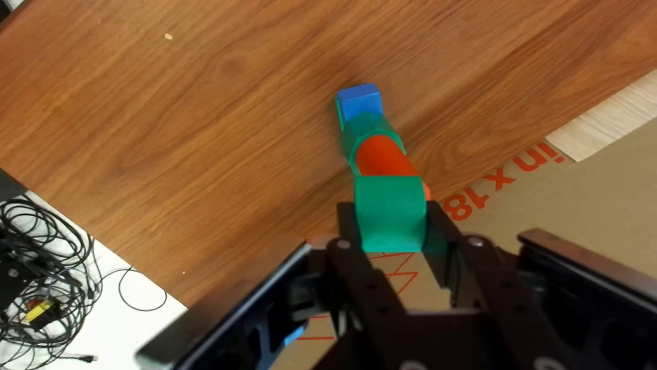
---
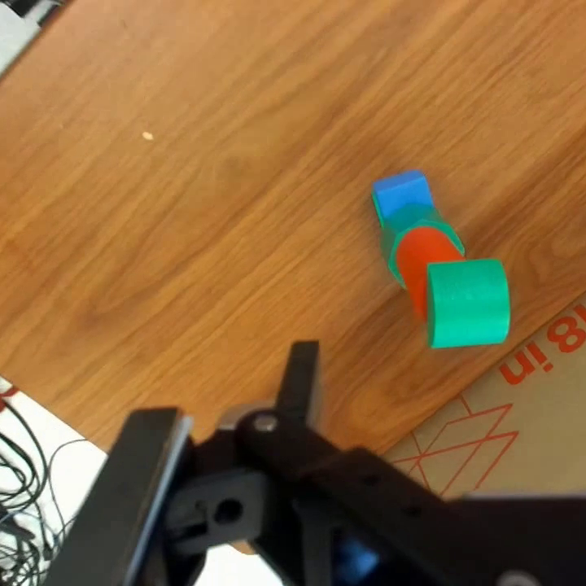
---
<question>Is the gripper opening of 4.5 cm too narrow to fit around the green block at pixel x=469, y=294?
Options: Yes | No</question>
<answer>No</answer>
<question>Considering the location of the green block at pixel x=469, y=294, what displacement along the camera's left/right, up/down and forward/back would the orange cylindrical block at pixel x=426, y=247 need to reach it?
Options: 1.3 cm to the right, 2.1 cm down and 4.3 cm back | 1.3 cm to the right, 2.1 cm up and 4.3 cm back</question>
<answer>1.3 cm to the right, 2.1 cm down and 4.3 cm back</answer>
